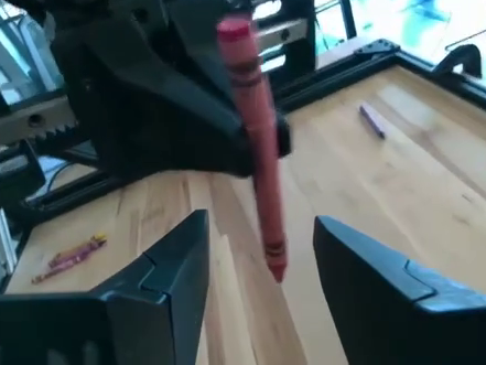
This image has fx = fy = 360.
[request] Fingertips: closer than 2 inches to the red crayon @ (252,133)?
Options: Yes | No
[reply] Yes
